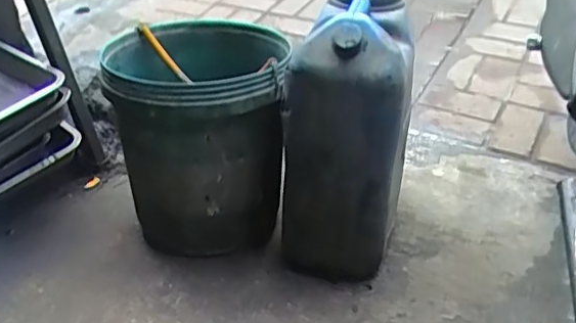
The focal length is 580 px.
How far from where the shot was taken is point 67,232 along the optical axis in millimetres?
1110

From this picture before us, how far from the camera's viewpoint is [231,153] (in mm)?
912

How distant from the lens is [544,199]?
121.4cm

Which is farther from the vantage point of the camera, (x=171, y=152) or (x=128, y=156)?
(x=128, y=156)

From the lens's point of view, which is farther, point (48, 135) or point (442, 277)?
point (48, 135)

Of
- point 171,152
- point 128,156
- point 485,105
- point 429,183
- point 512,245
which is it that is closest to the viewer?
point 171,152

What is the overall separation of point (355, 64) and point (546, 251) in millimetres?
534

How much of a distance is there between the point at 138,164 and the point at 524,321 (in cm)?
65.6

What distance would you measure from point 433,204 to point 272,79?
0.48 meters

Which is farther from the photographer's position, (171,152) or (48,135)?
(48,135)

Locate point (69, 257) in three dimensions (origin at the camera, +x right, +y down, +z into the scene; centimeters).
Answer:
(-40.1, 17.5, 106.5)

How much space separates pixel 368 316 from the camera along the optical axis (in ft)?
2.98

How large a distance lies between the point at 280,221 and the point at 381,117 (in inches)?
11.28

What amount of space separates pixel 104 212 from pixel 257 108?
1.527 feet

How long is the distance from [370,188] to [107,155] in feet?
2.19

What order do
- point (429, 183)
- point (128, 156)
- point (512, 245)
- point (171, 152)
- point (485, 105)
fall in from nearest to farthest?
point (171, 152)
point (128, 156)
point (512, 245)
point (429, 183)
point (485, 105)

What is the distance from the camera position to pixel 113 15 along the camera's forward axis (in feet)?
7.05

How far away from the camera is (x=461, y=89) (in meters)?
1.72

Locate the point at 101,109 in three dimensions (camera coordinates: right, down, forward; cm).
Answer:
(-41.7, -11.6, 130.0)

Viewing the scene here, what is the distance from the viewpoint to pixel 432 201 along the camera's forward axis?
1.19 m

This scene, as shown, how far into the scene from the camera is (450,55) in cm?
208.5

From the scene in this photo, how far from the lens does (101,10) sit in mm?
2194

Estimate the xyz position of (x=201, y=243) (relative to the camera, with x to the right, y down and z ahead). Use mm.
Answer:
(-149, 141, 995)
